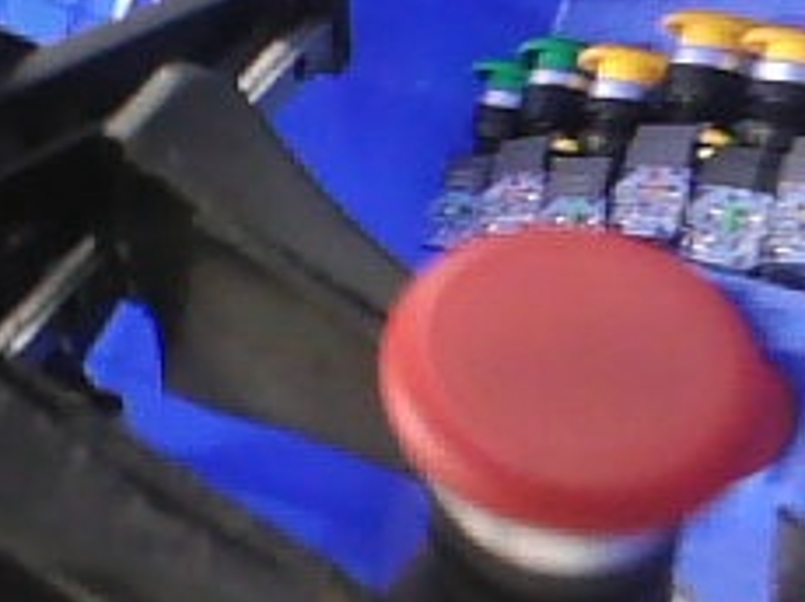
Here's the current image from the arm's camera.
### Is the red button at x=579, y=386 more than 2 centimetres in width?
yes

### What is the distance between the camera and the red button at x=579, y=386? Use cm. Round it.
17 centimetres

